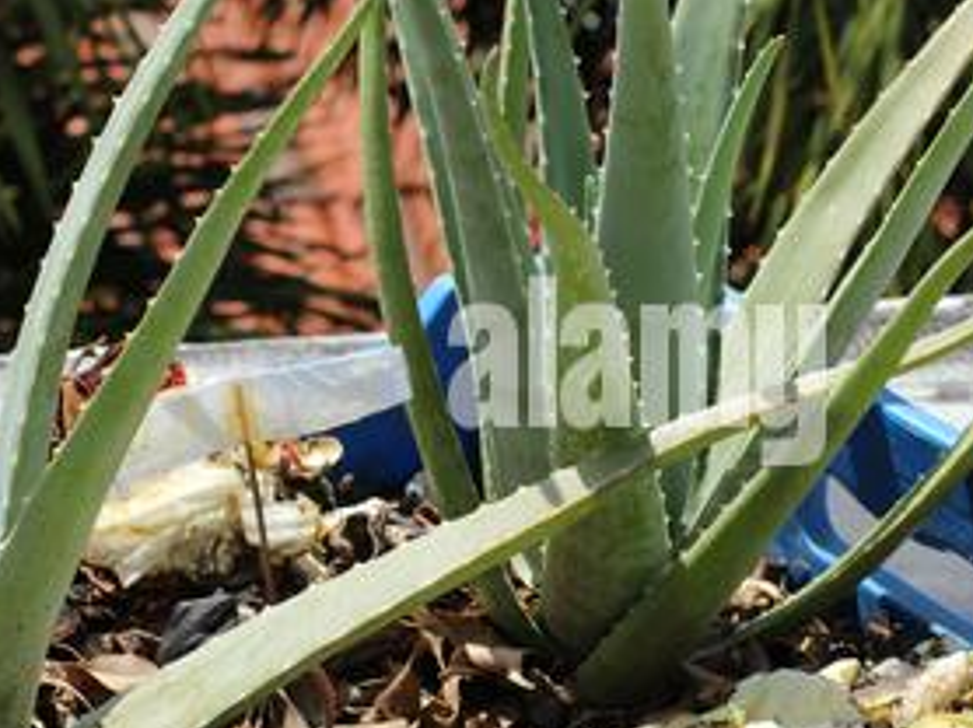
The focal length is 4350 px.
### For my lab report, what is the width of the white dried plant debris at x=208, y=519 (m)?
0.045 meters

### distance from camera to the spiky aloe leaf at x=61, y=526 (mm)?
1427 millimeters

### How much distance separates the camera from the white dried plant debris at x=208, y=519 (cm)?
175.8 centimeters

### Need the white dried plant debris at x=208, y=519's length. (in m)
0.106 meters

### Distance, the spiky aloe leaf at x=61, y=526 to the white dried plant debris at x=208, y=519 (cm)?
33.1 centimeters

